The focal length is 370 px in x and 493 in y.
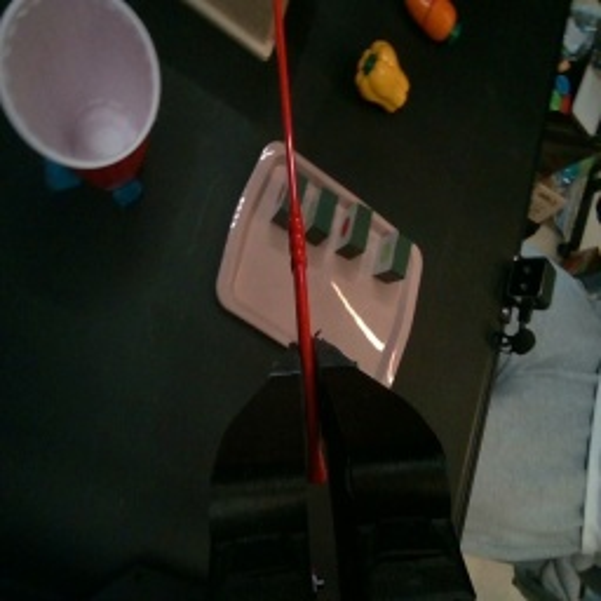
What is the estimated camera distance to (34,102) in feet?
0.906

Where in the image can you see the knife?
(294, 235)

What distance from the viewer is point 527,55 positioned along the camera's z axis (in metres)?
0.512

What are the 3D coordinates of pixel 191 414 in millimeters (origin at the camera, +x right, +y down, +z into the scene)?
(-107, 81, 356)

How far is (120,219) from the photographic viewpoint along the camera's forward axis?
1.133ft

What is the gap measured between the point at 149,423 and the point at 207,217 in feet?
0.525

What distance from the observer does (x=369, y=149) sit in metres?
0.430

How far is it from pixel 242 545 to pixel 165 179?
0.338 m

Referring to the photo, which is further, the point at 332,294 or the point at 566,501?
the point at 566,501

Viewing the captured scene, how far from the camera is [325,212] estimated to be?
372 millimetres

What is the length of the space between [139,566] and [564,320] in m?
0.674

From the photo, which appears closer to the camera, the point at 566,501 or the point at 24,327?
the point at 24,327

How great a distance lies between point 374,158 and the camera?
16.98 inches

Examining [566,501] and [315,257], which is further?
[566,501]

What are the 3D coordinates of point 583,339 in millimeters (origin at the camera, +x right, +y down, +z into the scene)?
(475, 45, 615)

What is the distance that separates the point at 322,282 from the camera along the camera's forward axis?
40.2 cm

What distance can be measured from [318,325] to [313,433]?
27.7 centimetres

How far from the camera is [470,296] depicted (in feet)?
1.522
